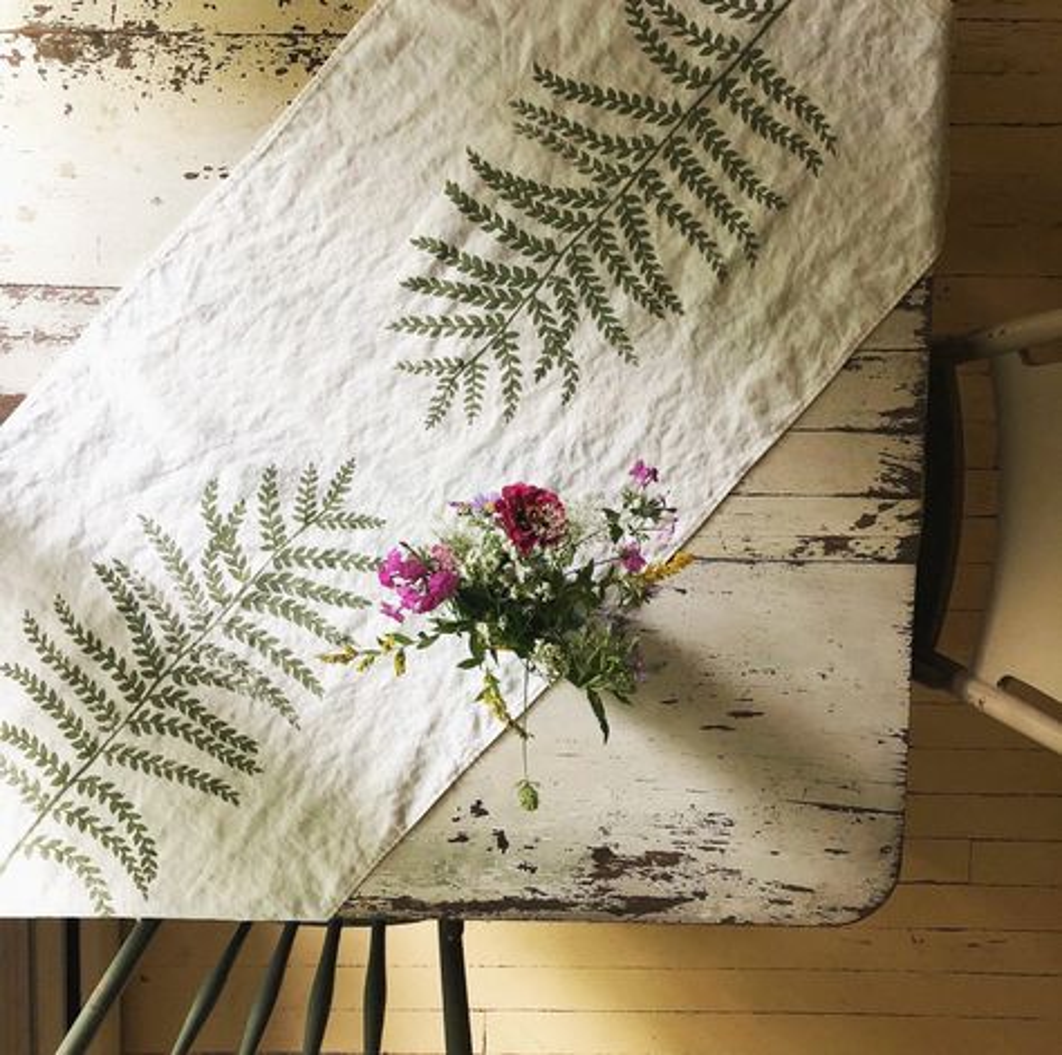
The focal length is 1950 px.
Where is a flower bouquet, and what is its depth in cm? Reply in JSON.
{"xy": [532, 592], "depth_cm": 132.4}
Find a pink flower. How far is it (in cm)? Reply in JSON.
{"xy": [417, 581], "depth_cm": 130.7}
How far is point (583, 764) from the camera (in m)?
1.425
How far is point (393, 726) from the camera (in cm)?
142.3
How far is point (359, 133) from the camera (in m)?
1.399
